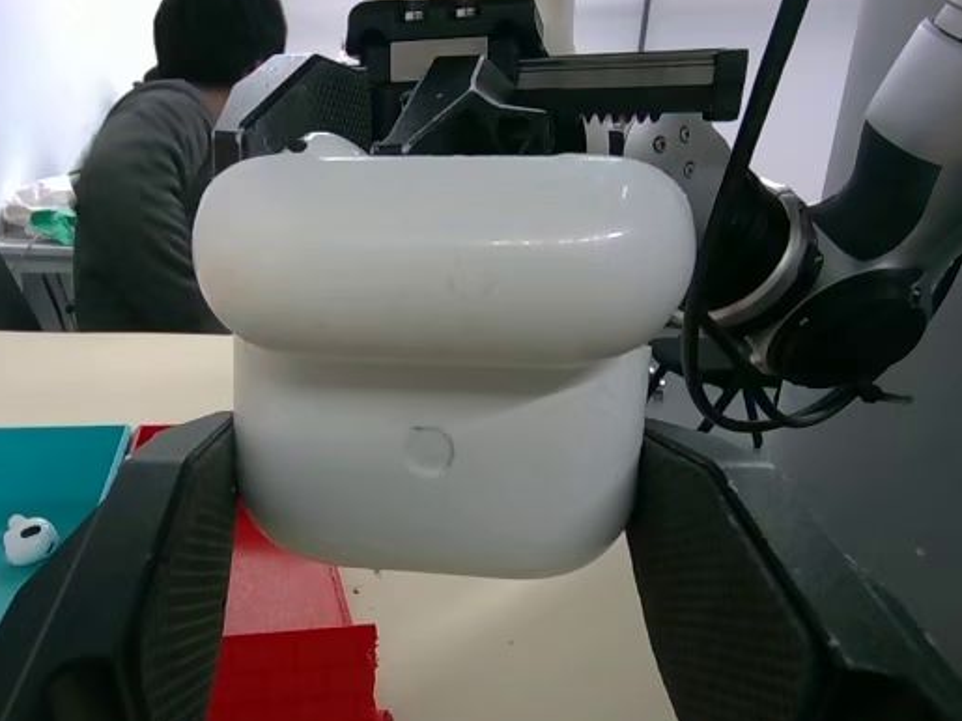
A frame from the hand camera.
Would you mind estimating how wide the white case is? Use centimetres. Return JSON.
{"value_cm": 5.0}
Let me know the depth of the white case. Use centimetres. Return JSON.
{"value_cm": 8.4}
